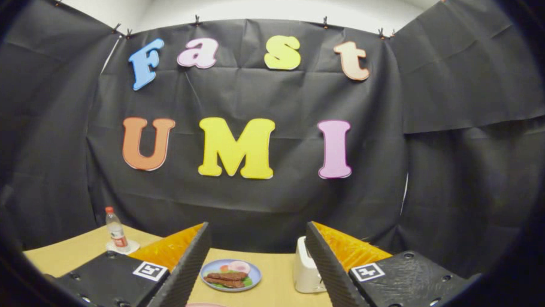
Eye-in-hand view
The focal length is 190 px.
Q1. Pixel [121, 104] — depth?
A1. Around 791 mm

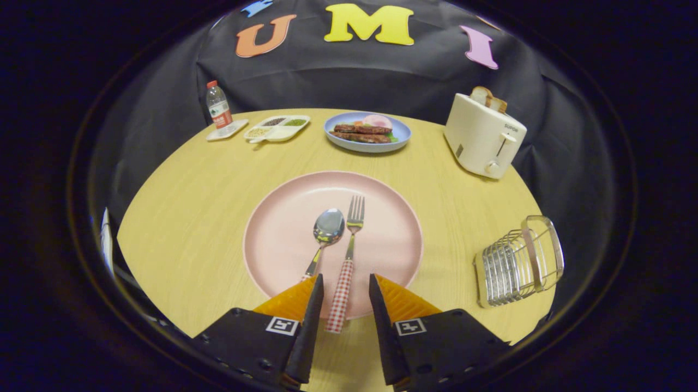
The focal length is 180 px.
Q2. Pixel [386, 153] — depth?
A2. Around 350 mm

